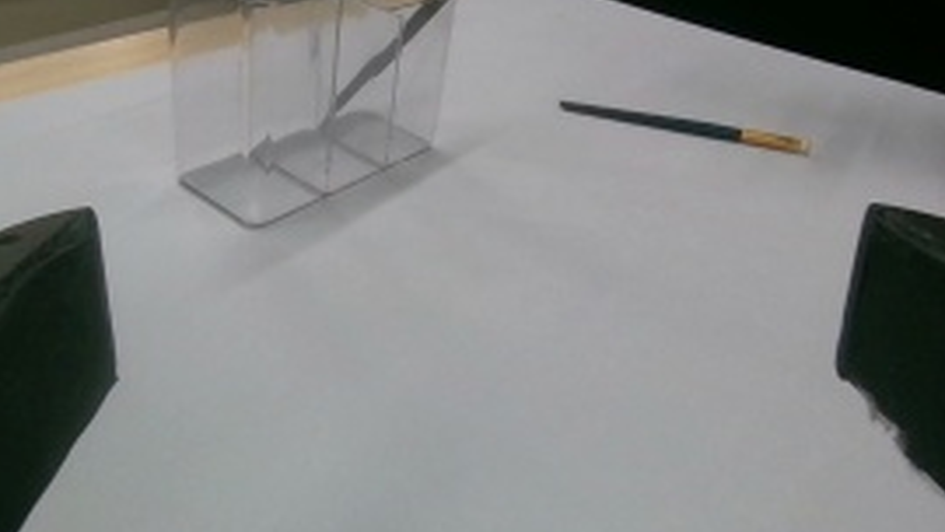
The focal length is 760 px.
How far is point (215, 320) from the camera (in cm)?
27.6
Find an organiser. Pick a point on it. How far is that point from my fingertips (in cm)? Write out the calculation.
Where the fingertips would meet: at (464, 235), depth ≈ 11.4 cm
Organiser: at (309, 26), depth ≈ 30.0 cm
Forward = object depth - fingertip depth = 30.0 - 11.4 = 18.6 cm
Right of the fingertips ≈ -4.5 cm
Down from the fingertips ≈ -7.0 cm
Distance = √(forward² + right² + down²) = √(18.6² + (-4.5)² + (-7.0)²) = 20.4 cm
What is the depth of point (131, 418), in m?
0.23
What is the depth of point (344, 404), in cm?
24.7
